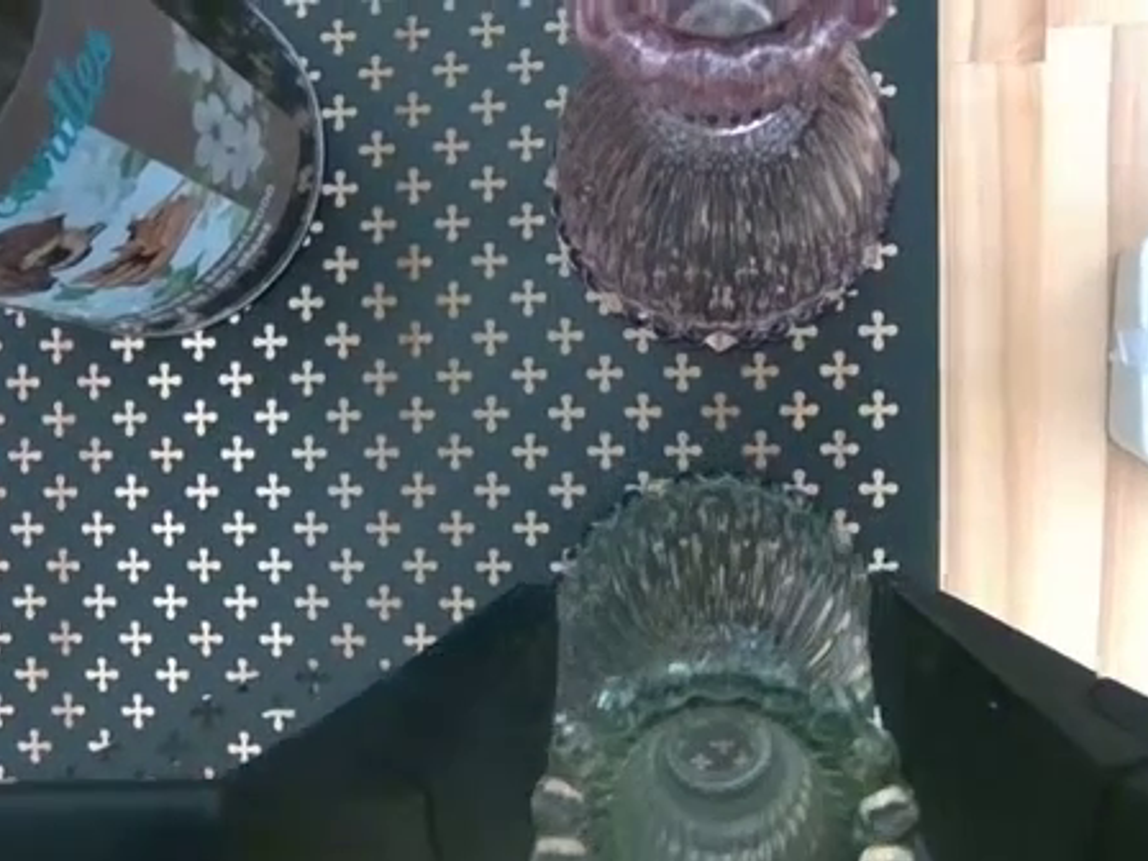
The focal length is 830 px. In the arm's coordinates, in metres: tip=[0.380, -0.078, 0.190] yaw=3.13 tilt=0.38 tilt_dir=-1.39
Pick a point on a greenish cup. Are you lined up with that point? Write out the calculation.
Greenish cup: at (713, 672)
Where the gripper would land: (721, 609)
Offset right in the picture ~ -0.001 m
Offset up in the picture ~ -0.004 m
Picture right, in the arm's axes = (cos(yaw), sin(yaw)) = (cos(3.13), sin(3.13)) = (-1.000, 0.012)
Picture up, in the arm's axes = (-sin(yaw), cos(yaw)) = (-0.012, -1.000)
Move = offset right * picture right + offset up * picture up = -0.001 * (-1.000, 0.012) + (-0.004) * (-0.012, -1.000) = (0.001, 0.004) m
Goal = tip + move = (0.380, -0.078) + (0.001, 0.004) = (0.381, -0.074) m
Distance to move = sqrt(0.001**2 + 0.004**2) = 0.004 m
Lined up (within 0.02 m)? 0.004 < 0.02, so yes
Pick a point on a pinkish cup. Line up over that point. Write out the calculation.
Pinkish cup: at (723, 160)
Where the gripper would land: (721, 609)
Offset right in the picture ~ 0.001 m
Offset up in the picture ~ 0.063 m
Picture right, in the arm's axes = (cos(yaw), sin(yaw)) = (cos(3.13), sin(3.13)) = (-1.000, 0.012)
Picture up, in the arm's axes = (-sin(yaw), cos(yaw)) = (-0.012, -1.000)
Move = offset right * picture right + offset up * picture up = 0.001 * (-1.000, 0.012) + 0.063 * (-0.012, -1.000) = (-0.002, -0.063) m
Goal = tip + move = (0.380, -0.078) + (-0.002, -0.063) = (0.378, -0.141) m
Distance to move = sqrt((-0.002)**2 + (-0.063)**2) = 0.063 m
Lined up to begin with (within 0.02 m)? 0.063 >= 0.02, so no
